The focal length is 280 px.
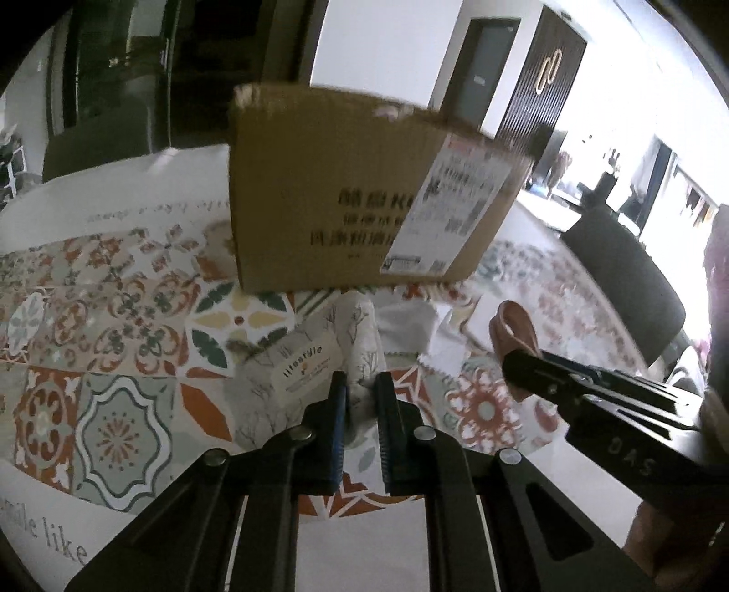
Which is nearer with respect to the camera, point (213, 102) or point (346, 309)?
point (346, 309)

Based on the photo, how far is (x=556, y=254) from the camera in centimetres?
44.0

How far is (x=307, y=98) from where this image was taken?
115mm

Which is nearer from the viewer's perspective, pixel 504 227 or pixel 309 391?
pixel 309 391

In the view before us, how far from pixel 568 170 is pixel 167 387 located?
3513 mm

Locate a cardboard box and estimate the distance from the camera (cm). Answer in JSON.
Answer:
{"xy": [356, 201], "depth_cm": 17.8}

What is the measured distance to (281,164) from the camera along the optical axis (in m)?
0.142

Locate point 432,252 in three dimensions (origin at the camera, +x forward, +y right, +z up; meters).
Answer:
(0.241, 0.063, 0.051)

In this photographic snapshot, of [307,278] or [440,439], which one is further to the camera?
[307,278]

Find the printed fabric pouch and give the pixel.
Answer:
(315, 360)

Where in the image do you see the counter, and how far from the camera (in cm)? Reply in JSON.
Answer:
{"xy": [137, 182], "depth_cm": 31.3}

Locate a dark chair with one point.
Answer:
(624, 269)

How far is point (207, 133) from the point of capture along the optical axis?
111.9 centimetres

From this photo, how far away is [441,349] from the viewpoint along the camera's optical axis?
22.7 cm

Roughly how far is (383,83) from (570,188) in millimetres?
2849

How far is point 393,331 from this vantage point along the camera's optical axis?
0.731ft

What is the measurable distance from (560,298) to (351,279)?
0.317 m

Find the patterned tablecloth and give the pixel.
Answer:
(114,319)

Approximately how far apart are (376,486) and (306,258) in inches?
6.57

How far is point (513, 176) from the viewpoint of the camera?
19.0cm

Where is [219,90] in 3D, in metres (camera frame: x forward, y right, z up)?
(0.962, -0.722, 1.117)

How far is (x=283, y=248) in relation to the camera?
19.2 centimetres
